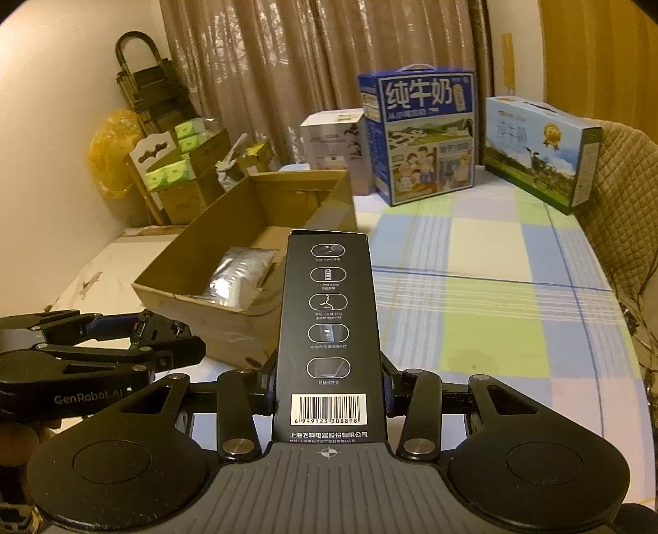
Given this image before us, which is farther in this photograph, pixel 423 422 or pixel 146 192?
pixel 146 192

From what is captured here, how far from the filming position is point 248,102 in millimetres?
1607

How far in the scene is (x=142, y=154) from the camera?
1279 mm

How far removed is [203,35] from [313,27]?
76.6 centimetres

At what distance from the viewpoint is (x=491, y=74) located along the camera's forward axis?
42.37 inches

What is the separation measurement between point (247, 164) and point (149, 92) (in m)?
1.053

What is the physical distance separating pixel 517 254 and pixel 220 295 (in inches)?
19.65

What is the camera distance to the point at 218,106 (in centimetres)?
169.1

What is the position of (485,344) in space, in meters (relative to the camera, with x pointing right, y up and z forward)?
(0.200, -0.078, 0.356)

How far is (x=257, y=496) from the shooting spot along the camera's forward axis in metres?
0.043

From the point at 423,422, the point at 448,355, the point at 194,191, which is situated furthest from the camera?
the point at 194,191

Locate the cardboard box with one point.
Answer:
(246, 246)

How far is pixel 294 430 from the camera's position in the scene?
9.1 cm

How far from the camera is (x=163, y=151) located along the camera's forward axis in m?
1.402

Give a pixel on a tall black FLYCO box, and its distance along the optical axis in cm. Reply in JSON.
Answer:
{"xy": [327, 328], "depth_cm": 11.7}

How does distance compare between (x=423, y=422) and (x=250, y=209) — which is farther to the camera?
(x=250, y=209)

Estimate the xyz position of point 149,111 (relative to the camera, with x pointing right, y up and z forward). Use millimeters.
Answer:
(-1124, 1072, 1432)

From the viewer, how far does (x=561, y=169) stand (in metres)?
0.474

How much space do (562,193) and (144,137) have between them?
1857mm
